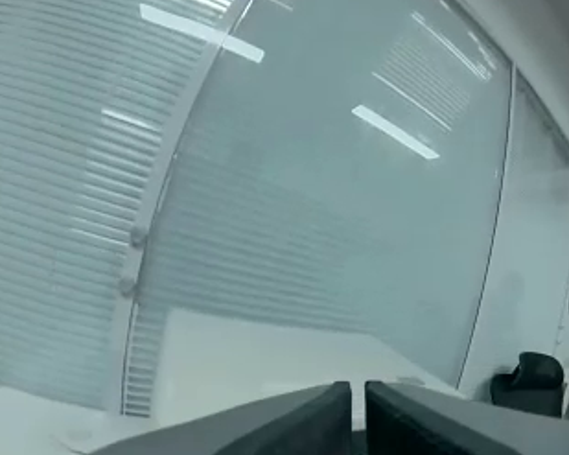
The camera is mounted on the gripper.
**Distance of the spot at (185, 105) from the lens?
[A] 27.2 cm
[B] 56.1 cm
[C] 39.1 cm
[D] 80.6 cm**
B

**What's the as-the-crow-flies distance from the spot at (534, 135) to the spot at (275, 102)?
[A] 296.9 cm
[B] 194.4 cm
[C] 127.3 cm**
C

**Which of these is closer to the viewer: the spot at (510, 203) or the spot at (275, 102)?
[A] the spot at (275, 102)
[B] the spot at (510, 203)**
A

**What's the camera's distance to the spot at (393, 190)?
[A] 70.7 cm
[B] 327.3 cm
[C] 32.8 cm
[D] 152.1 cm**
A

